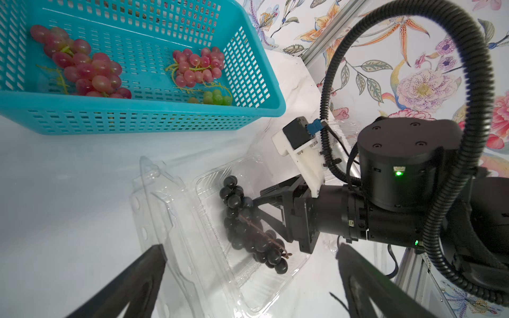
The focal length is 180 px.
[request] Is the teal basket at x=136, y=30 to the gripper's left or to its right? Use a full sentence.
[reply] In the photo, the teal basket at x=136, y=30 is found to the left of the gripper.
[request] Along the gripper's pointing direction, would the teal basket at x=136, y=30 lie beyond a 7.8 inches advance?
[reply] yes
